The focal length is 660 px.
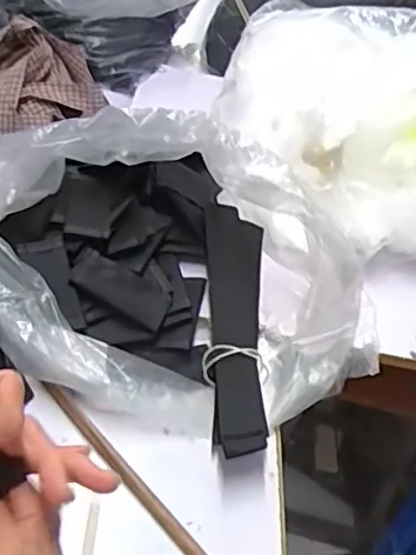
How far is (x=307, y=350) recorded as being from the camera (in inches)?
25.37

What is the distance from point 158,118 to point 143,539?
393 mm

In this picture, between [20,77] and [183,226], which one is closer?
[183,226]

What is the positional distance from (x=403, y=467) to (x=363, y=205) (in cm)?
48.9

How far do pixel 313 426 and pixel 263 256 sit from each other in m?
0.715

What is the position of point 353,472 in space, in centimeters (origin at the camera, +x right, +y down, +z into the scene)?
(35.4, 47.6, 164.5)

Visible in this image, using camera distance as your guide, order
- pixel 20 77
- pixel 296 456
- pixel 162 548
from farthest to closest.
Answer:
pixel 296 456
pixel 20 77
pixel 162 548

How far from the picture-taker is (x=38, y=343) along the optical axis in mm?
603

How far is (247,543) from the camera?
1.811 ft

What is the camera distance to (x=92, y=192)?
736 mm

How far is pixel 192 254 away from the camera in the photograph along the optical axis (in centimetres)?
77.1

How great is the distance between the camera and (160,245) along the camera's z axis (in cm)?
73.6

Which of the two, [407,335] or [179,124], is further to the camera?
[407,335]

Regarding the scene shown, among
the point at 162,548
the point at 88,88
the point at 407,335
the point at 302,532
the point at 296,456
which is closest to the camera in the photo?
the point at 162,548

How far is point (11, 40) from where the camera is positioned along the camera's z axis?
95.2cm

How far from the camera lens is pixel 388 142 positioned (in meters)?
0.805

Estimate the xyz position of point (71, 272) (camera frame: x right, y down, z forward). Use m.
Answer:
(-0.139, -0.006, 0.660)

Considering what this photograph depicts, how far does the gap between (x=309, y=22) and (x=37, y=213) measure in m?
0.445

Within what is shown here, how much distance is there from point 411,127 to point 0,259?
1.619 feet

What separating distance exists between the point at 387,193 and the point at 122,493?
0.471 meters

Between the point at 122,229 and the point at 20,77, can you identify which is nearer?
the point at 122,229

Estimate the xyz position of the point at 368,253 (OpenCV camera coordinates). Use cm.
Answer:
(18.9, -2.9, 79.8)

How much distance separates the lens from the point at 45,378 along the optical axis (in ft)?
1.978
